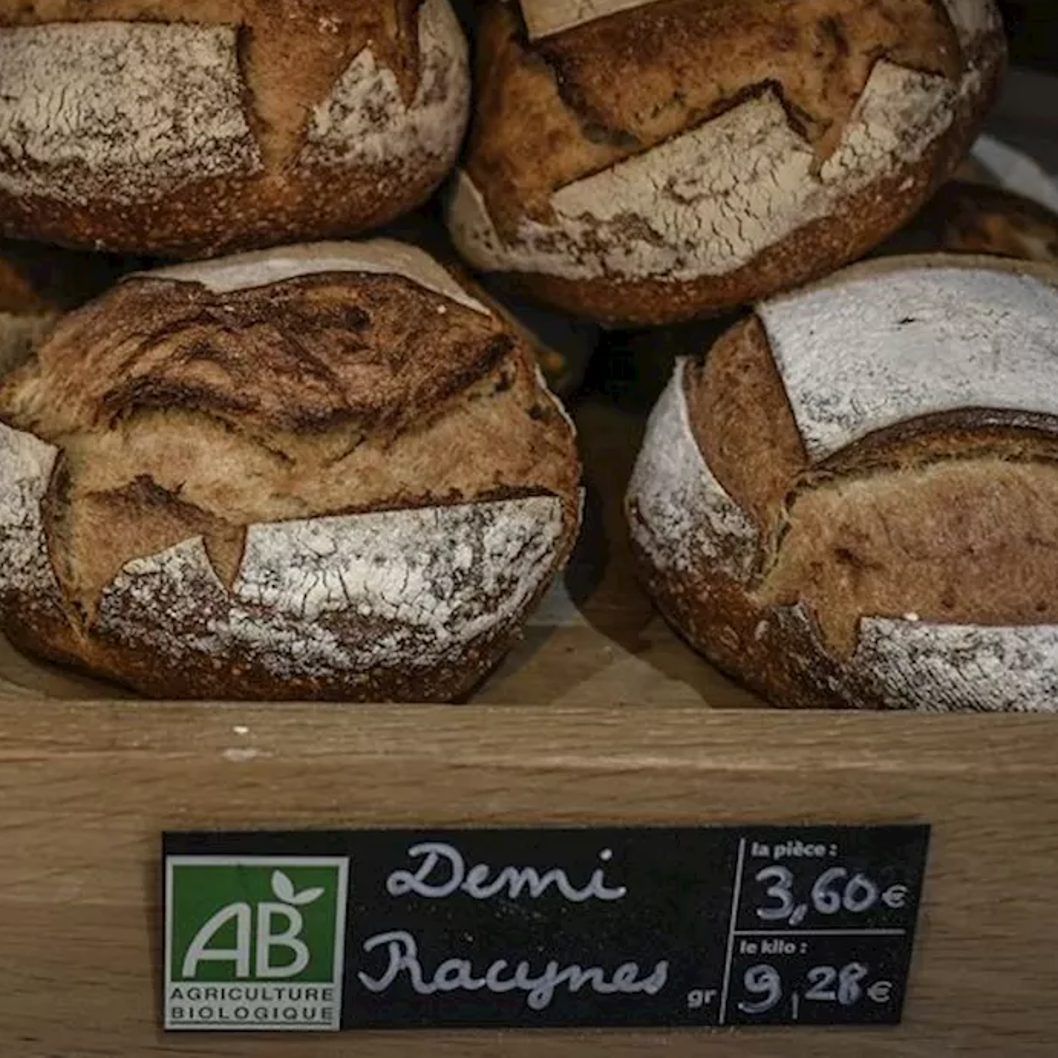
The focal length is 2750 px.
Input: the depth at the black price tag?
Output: roughly 713 mm
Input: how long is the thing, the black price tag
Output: roughly 193 mm
